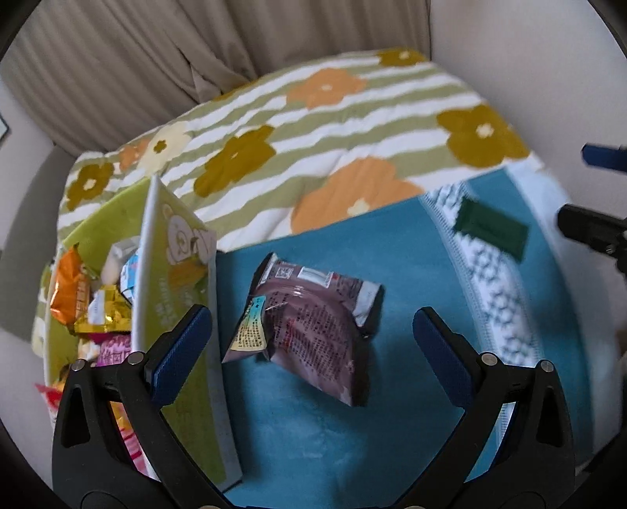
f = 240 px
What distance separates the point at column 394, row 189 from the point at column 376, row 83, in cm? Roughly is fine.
56 centimetres.
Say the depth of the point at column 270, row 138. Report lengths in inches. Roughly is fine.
29 inches.
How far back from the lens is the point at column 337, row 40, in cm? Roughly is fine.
87 centimetres.
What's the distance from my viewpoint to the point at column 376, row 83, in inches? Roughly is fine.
30 inches.
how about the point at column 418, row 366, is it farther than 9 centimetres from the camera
Yes.
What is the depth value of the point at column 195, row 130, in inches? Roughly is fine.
36 inches.
